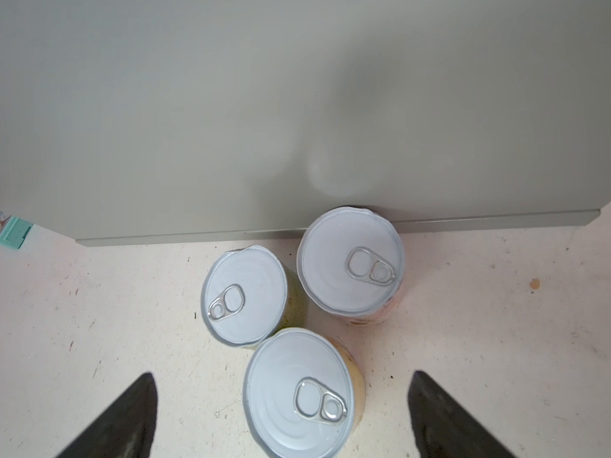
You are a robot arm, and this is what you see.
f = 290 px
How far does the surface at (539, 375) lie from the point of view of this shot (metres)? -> about 0.211 metres
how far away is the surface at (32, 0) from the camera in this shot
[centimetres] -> about 9.4 centimetres
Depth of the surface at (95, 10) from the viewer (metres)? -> about 0.098 metres
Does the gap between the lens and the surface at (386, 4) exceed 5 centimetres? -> yes
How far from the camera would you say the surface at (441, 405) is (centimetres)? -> about 8.2 centimetres
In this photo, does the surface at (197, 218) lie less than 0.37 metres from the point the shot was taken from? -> yes
